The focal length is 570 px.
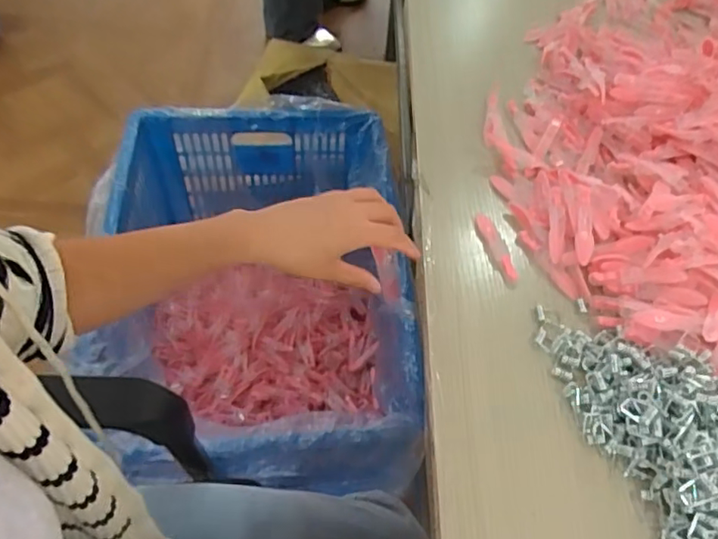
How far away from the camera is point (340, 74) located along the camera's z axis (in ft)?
5.50

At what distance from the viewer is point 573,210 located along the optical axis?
0.50 meters

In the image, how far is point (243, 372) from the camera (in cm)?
101.8

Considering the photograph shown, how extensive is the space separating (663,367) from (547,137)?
0.28 metres

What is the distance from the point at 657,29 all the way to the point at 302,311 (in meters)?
0.74

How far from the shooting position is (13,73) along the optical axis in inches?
69.08

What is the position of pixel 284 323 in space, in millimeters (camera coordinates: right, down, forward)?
(-140, 103, 1089)

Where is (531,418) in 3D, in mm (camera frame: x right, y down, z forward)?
(127, 110, 412)

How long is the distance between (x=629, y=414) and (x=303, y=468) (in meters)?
0.48

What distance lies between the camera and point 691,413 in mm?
382

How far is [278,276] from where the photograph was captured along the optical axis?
119.9 cm

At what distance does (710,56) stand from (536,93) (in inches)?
7.26

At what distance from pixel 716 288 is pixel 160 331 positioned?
36.37 inches

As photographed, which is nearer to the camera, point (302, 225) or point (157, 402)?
point (302, 225)

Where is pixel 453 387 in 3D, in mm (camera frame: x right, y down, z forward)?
(72, 90, 428)

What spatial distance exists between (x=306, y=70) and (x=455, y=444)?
1.42 metres

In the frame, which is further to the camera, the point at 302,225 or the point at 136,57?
the point at 136,57

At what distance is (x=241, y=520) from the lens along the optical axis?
0.57 metres

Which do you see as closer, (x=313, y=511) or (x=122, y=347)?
(x=313, y=511)

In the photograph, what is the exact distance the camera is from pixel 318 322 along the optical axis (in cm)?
109.5

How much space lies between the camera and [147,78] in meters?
2.01

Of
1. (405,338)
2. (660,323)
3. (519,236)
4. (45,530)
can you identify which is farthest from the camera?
(405,338)

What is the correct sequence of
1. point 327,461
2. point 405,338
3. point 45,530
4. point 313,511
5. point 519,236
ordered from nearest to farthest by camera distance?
point 45,530
point 519,236
point 313,511
point 327,461
point 405,338
